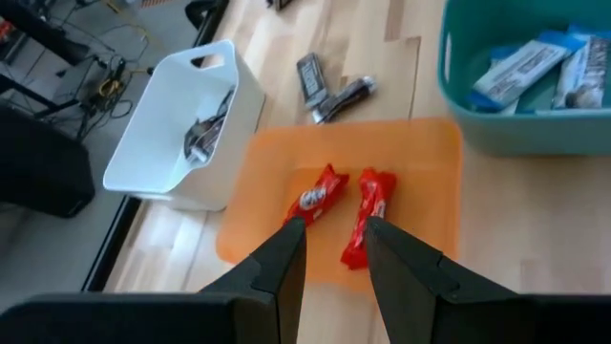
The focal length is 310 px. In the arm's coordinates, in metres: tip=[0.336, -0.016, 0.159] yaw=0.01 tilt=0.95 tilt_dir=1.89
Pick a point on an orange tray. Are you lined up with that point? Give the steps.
Orange tray: at (412, 148)
Going straight down, the gripper lands at: (406, 299)
Gap right in the image: about 0.029 m
Gap up in the image: about 0.110 m
Image right, in the arm's axes = (cos(yaw), sin(yaw)) = (cos(0.01), sin(0.01)) = (1.000, 0.010)
Image up, in the arm's axes = (-sin(yaw), cos(yaw)) = (-0.010, 1.000)
Move = gap right * image right + gap up * image up = 0.029 * (1.000, 0.010) + 0.110 * (-0.010, 1.000) = (0.028, 0.110) m
New position = tip + move = (0.336, -0.016) + (0.028, 0.110) = (0.364, 0.094) m
Length of the move = sqrt(0.028^2 + 0.110^2) = 0.114 m
Lined up (within 0.02 m)? 0.114 >= 0.02, so no
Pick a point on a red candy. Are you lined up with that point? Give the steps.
Red candy: at (376, 182)
Going straight down, the gripper lands at: (406, 299)
Gap right in the image: about -0.006 m
Gap up in the image: about 0.090 m
Image right, in the arm's axes = (cos(yaw), sin(yaw)) = (cos(0.01), sin(0.01)) = (1.000, 0.010)
Image up, in the arm's axes = (-sin(yaw), cos(yaw)) = (-0.010, 1.000)
Move = gap right * image right + gap up * image up = -0.006 * (1.000, 0.010) + 0.090 * (-0.010, 1.000) = (-0.007, 0.090) m
New position = tip + move = (0.336, -0.016) + (-0.007, 0.090) = (0.329, 0.074) m
Length of the move = sqrt((-0.007)^2 + 0.090^2) = 0.090 m
Lined up (within 0.02 m)? 0.090 >= 0.02, so no
